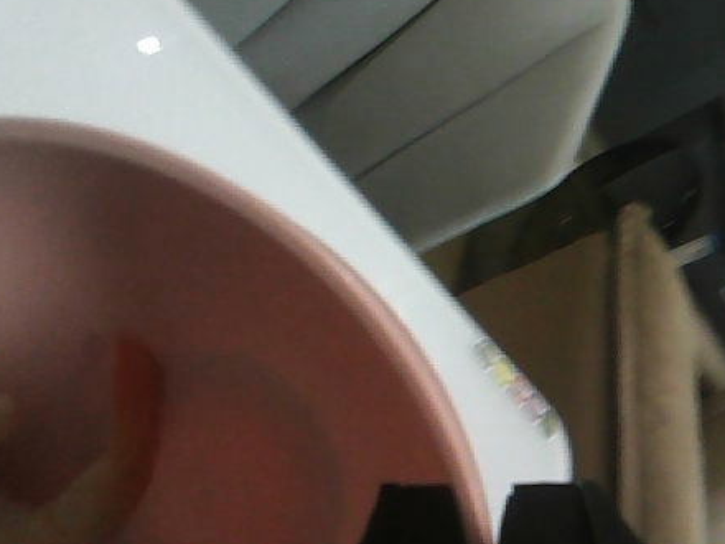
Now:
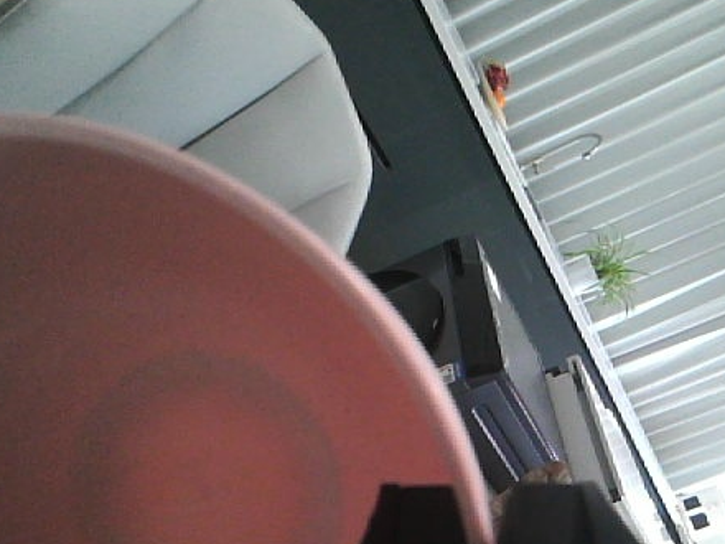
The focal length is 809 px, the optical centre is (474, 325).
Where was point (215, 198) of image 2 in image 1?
moved
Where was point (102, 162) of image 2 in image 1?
moved
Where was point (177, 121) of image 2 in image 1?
out of view
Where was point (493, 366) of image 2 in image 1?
out of view
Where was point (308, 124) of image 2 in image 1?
out of view
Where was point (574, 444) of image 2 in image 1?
out of view
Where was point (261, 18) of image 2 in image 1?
out of view
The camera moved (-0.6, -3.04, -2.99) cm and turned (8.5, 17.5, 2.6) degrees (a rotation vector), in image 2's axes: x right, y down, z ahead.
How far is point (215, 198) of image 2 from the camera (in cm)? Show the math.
Match in image 1: it moved, so can't triangulate
Depth by eye ≈ 12.4 cm
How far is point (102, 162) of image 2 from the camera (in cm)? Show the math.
Match in image 1: it moved, so can't triangulate
Depth by eye ≈ 12.2 cm
